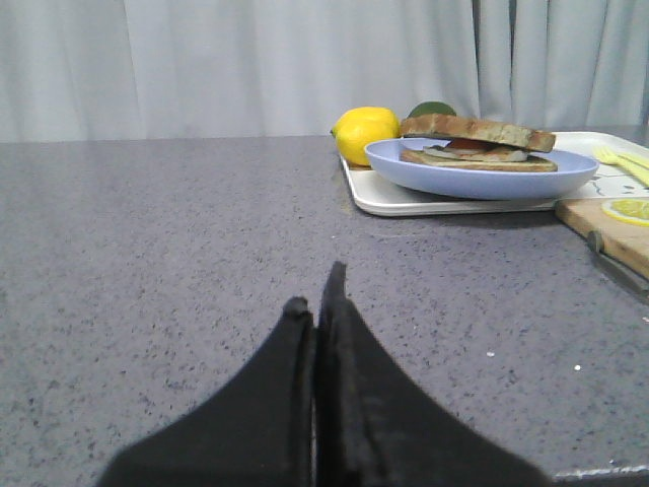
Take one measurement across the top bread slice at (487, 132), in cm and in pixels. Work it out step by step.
Physical span ~ 15.4 cm
Edges: (402, 122), (554, 141)
Span in the image = sqrt((554 - 402)**2 + (141 - 122)**2) = 153 px
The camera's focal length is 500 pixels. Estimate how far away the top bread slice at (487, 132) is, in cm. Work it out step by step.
Distance from the camera = focal length * physical span / span in the image = 500 * 15.4 / 153 = 50.3 cm
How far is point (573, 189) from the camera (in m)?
0.43
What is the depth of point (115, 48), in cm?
71.0
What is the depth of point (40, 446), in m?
0.22
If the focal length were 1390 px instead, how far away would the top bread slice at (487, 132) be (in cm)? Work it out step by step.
Distance from the camera = focal length * physical span / span in the image = 1390 * 15.4 / 153 = 139.9 cm
